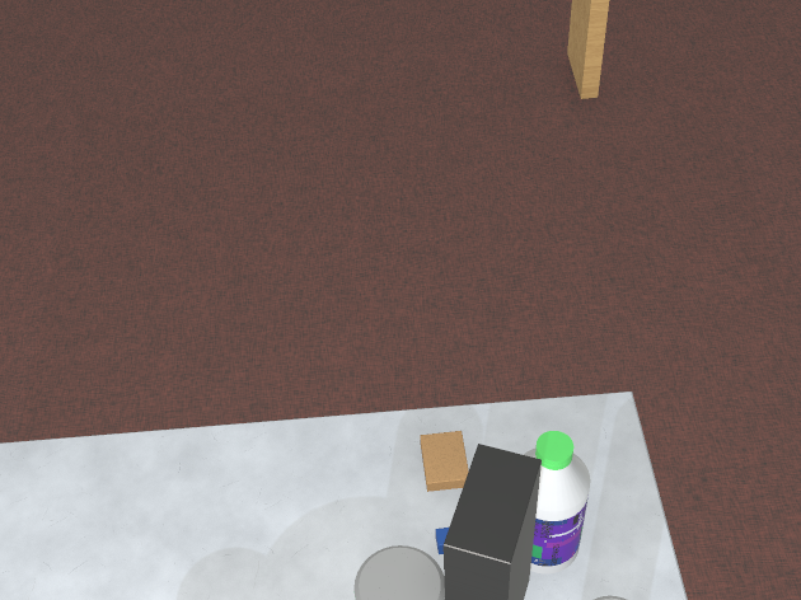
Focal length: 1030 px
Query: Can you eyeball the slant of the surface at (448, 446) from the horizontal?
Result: 0°.
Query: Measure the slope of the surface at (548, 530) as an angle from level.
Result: 90°.
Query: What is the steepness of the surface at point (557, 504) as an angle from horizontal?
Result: 59°.
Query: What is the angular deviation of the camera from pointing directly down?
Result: 42°.
